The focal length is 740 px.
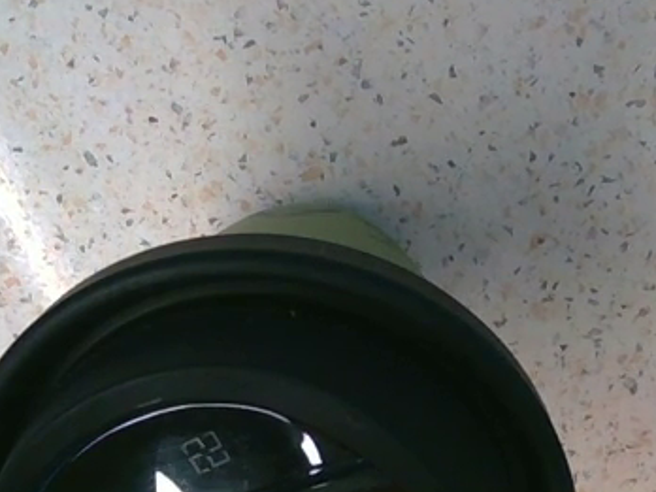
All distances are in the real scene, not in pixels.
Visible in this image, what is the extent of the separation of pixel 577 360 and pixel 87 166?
148 millimetres

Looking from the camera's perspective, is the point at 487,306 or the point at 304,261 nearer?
the point at 304,261

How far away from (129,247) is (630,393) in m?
0.151

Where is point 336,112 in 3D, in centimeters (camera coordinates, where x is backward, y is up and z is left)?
(-19.7, 3.5, -0.2)

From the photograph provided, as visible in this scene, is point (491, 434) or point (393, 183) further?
point (393, 183)

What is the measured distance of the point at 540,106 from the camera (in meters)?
0.198

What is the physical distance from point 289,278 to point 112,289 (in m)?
0.023

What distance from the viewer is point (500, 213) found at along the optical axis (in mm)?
204

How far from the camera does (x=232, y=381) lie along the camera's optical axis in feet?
0.265

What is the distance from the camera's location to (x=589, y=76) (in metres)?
0.196

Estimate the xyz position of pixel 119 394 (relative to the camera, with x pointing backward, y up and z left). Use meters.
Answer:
(-0.082, -0.017, 0.024)

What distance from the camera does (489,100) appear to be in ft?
0.646

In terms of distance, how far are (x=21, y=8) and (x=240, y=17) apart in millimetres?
55

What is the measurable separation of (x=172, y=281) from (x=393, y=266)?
0.092 ft

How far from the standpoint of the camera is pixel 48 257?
203 mm

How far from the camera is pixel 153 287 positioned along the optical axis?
0.304 feet

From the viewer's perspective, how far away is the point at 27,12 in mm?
189

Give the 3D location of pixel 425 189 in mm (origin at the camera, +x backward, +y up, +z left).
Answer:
(-202, 15, -26)

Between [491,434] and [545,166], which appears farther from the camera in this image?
[545,166]

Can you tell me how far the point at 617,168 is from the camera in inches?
7.94

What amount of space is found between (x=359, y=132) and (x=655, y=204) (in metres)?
0.083
